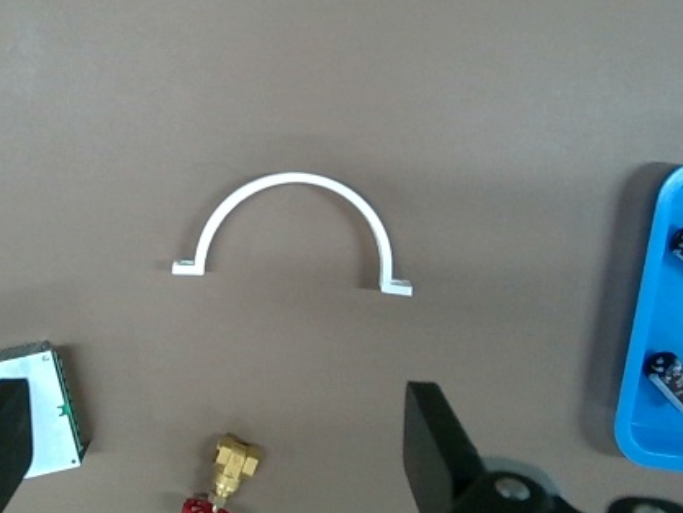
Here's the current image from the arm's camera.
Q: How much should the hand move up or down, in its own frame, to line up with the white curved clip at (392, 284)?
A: Down: 5.9 cm.
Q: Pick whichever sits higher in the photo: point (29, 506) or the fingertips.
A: The fingertips.
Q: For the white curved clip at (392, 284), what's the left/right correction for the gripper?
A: Right: 12.1 cm.
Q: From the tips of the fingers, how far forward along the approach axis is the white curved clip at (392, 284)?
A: 35.6 cm.
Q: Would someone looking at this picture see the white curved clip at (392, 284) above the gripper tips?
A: Yes.
